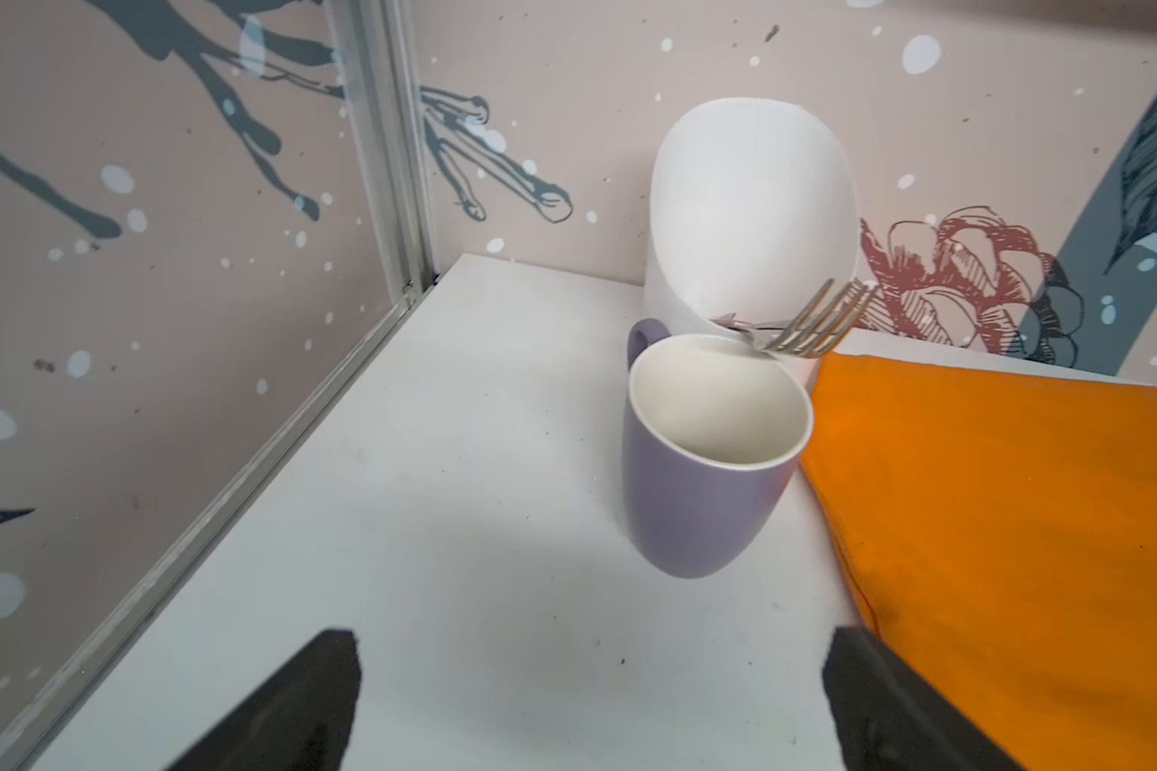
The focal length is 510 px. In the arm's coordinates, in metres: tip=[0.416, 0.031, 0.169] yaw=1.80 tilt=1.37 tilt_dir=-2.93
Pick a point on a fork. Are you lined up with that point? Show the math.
Fork: pixel (813, 333)
Going straight down, the gripper lands: below the image
Offset right in the image ~ 0.085 m
Offset up in the image ~ 0.120 m
Image right, in the arm's axes = (cos(yaw), sin(yaw)) = (cos(1.80), sin(1.80)) = (-0.227, 0.974)
Image up, in the arm's axes = (-sin(yaw), cos(yaw)) = (-0.974, -0.227)
Move = offset right * image right + offset up * image up = 0.085 * (-0.227, 0.974) + 0.120 * (-0.974, -0.227) = (-0.136, 0.056) m
Target = tip + move = (0.416, 0.031) + (-0.136, 0.056) = (0.280, 0.087) m
Distance to move = sqrt((-0.136)**2 + 0.056**2) = 0.147 m
Lined up (within 0.02 m)? 0.147 >= 0.02, so no
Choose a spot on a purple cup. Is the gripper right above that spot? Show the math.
Purple cup: pixel (717, 408)
Going straight down, the gripper lands: below the image
Offset right in the image ~ 0.070 m
Offset up in the image ~ 0.155 m
Image right, in the arm's axes = (cos(yaw), sin(yaw)) = (cos(1.80), sin(1.80)) = (-0.227, 0.974)
Image up, in the arm's axes = (-sin(yaw), cos(yaw)) = (-0.974, -0.227)
Move = offset right * image right + offset up * image up = 0.070 * (-0.227, 0.974) + 0.155 * (-0.974, -0.227) = (-0.167, 0.033) m
Target = tip + move = (0.416, 0.031) + (-0.167, 0.033) = (0.249, 0.064) m
Distance to move = sqrt((-0.167)**2 + 0.033**2) = 0.170 m
Lined up (within 0.02 m)? 0.170 >= 0.02, so no
